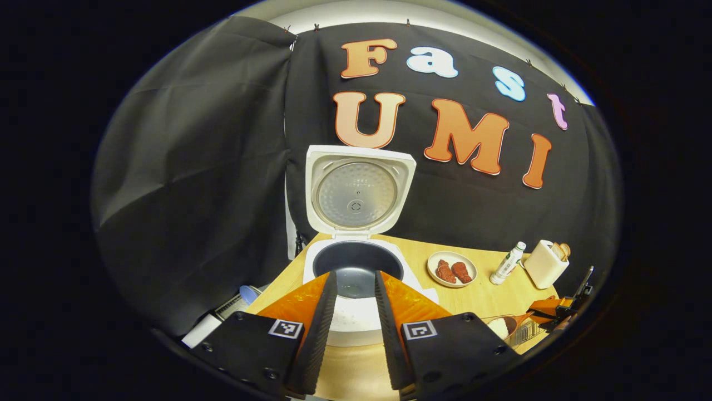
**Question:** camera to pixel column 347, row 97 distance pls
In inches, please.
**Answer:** 28 inches.

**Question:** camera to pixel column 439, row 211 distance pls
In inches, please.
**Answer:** 28 inches.

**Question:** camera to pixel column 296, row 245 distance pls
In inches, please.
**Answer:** 48 inches.

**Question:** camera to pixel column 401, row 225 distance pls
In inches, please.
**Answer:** 32 inches.

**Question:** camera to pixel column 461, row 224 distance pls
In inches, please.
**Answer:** 27 inches.

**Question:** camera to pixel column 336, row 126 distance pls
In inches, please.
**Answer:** 31 inches.

